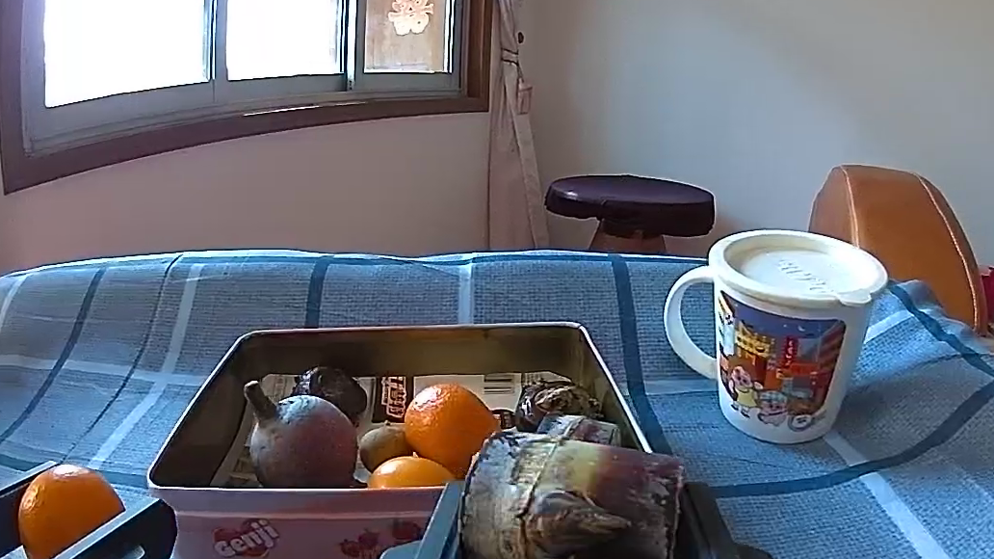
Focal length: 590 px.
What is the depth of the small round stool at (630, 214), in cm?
205.0
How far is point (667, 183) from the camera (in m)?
2.20
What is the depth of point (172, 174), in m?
1.14
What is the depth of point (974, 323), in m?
0.92
